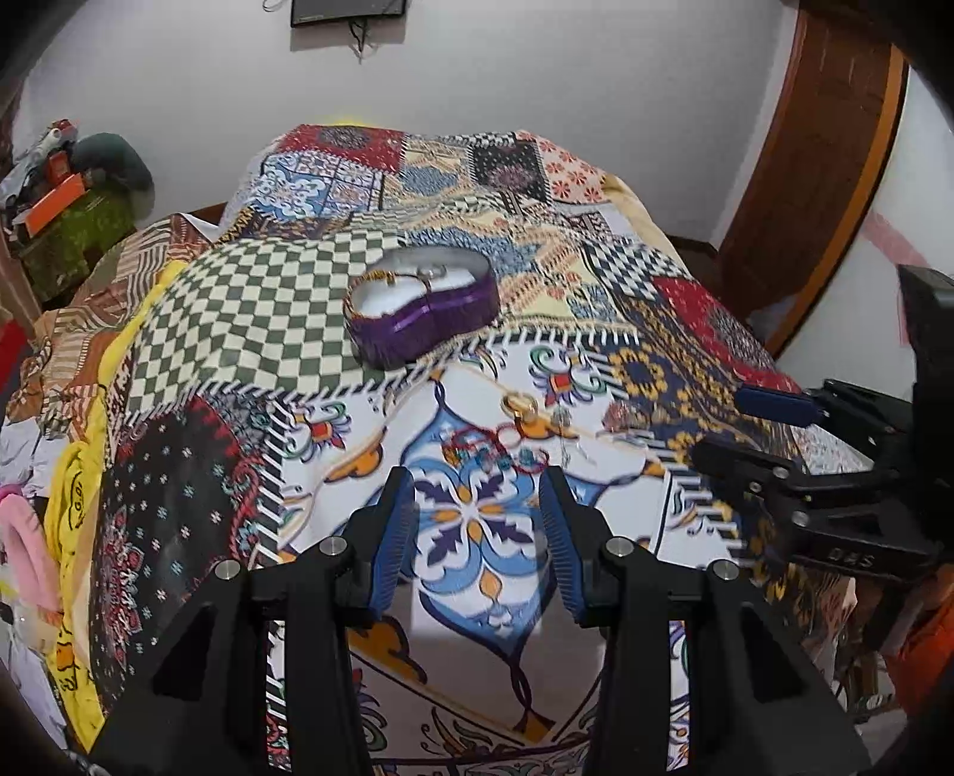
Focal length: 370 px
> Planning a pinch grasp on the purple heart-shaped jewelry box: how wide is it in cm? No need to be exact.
About 10 centimeters
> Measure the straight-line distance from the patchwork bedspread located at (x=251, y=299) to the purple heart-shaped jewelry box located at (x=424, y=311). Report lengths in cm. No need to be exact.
About 15 centimeters
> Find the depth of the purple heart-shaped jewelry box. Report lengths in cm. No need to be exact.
About 21 centimeters
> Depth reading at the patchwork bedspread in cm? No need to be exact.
About 24 centimeters
